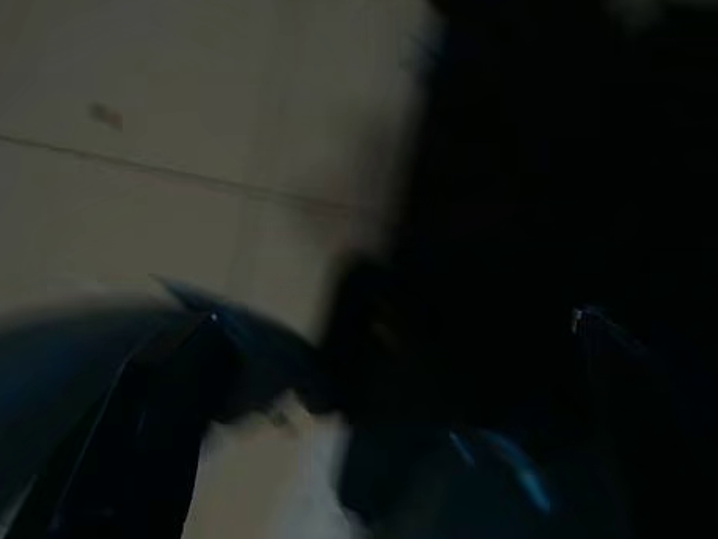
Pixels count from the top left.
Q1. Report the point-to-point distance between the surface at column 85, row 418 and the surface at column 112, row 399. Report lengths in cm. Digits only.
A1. 0.4

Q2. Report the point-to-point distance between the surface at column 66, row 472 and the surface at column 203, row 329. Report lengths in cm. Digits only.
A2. 3.5

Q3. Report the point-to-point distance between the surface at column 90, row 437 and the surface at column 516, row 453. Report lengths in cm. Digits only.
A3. 28.5

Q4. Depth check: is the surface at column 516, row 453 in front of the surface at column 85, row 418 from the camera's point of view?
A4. no

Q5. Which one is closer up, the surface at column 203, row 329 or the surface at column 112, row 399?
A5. surface at column 112, row 399

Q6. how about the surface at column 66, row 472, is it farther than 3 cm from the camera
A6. yes

